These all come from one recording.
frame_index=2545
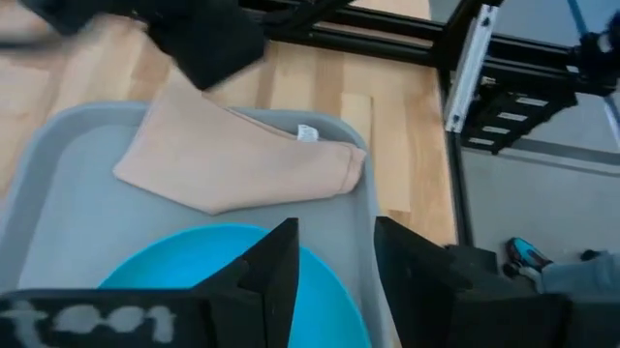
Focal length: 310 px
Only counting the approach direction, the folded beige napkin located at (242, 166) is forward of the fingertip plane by 236 millimetres.
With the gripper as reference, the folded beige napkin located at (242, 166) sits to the left.
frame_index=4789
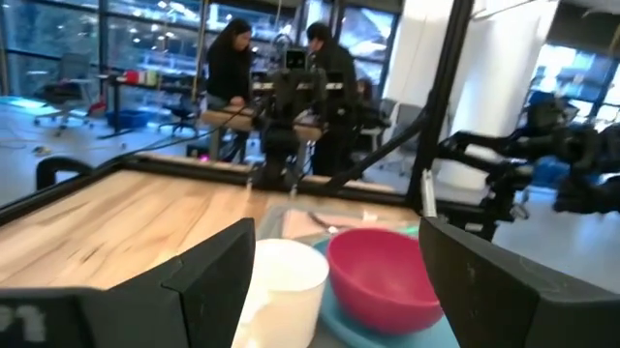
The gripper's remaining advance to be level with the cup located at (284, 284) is 137 millimetres.
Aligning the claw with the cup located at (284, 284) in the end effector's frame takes 36 millimetres to the left and 134 millimetres down.
